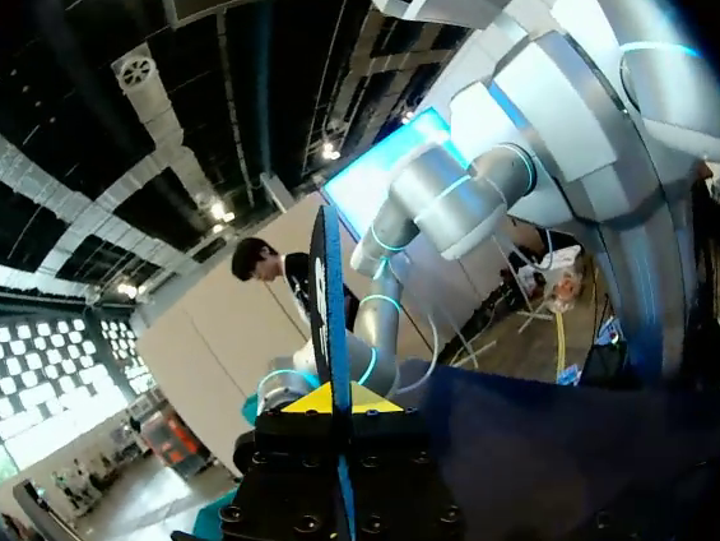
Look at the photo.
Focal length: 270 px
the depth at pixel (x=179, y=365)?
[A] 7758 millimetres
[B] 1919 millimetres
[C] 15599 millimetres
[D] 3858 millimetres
B
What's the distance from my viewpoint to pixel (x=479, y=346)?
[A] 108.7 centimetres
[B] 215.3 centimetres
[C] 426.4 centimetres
B
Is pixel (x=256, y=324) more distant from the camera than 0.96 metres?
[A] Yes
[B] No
A
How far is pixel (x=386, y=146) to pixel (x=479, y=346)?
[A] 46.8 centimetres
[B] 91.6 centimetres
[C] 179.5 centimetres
C
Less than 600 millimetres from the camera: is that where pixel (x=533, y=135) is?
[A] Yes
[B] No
A
